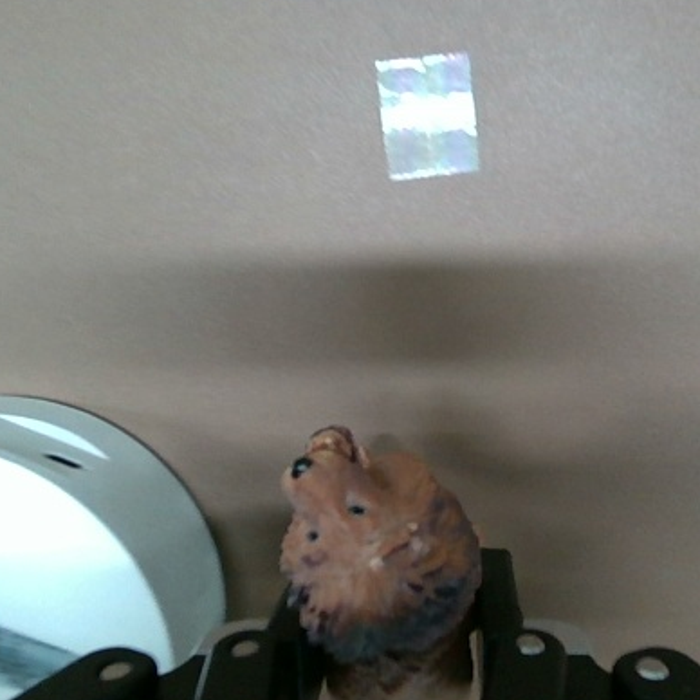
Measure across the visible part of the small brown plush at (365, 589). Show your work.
Physical size ≈ 3.2 cm
Edges: (291, 589), (477, 589)
Size in pixels = 477 - 291 = 186 px
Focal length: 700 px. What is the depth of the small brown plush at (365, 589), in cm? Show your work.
Distance = focal length · physical size / size in pixels = 700 · 3.2 / 186 = 12.0 cm
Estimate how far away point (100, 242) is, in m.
0.18
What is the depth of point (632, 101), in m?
0.18
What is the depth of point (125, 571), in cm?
16.5
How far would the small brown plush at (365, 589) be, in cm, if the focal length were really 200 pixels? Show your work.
Distance = focal length · physical size / size in pixels = 200 · 3.2 / 186 = 3.4 cm
